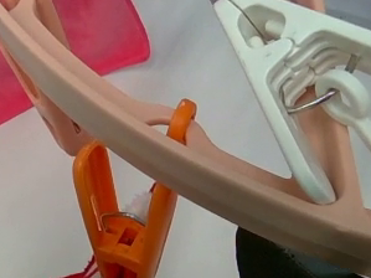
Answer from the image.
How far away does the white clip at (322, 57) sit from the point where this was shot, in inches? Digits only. 4.3
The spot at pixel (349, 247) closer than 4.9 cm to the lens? No
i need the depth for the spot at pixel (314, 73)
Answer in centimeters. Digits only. 11.0
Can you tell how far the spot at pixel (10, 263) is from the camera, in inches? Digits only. 17.0
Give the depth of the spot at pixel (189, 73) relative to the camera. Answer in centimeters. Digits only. 55.7
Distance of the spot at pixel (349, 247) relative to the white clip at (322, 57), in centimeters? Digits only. 3.9
